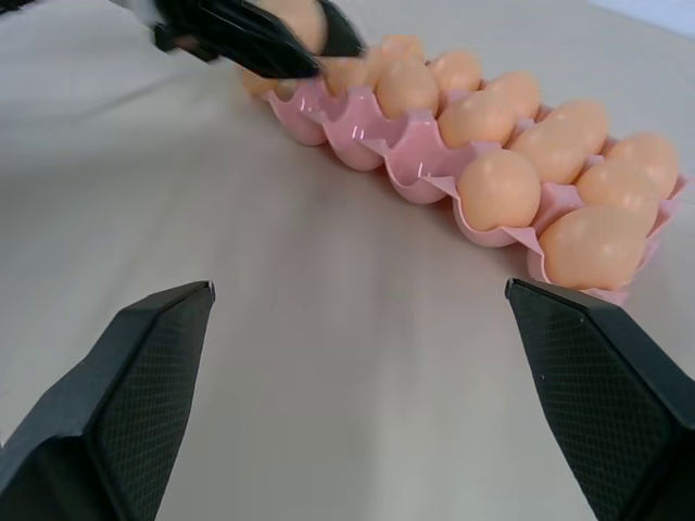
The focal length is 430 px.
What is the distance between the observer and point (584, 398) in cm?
7.2

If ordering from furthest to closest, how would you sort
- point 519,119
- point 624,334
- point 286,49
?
point 519,119 → point 286,49 → point 624,334

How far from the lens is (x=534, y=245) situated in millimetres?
216

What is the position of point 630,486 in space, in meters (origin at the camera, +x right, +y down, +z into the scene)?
(0.042, 0.033, 0.062)

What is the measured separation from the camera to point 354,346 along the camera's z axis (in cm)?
19.6

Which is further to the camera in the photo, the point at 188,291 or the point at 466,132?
the point at 466,132

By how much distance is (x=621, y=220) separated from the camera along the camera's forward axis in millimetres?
212

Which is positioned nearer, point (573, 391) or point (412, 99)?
point (573, 391)

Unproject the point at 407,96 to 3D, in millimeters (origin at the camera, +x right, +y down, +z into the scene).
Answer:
(43, -106, 274)

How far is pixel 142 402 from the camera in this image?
66 millimetres

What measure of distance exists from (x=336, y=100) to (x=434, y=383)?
0.192 meters

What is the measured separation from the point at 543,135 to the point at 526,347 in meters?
0.192

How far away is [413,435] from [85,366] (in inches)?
5.39

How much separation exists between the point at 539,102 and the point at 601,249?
131 millimetres

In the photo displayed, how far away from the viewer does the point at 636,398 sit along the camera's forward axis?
6.1 centimetres

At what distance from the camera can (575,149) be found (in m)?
0.240

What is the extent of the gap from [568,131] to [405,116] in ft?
0.312

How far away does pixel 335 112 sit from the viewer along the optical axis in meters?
0.278

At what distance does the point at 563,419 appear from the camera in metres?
0.078

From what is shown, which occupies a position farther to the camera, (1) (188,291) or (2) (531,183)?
(2) (531,183)

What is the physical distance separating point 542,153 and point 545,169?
1.0cm

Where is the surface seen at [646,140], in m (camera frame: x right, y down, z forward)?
(0.175, -0.069, 0.242)

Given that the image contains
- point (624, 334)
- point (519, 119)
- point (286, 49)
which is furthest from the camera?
point (519, 119)
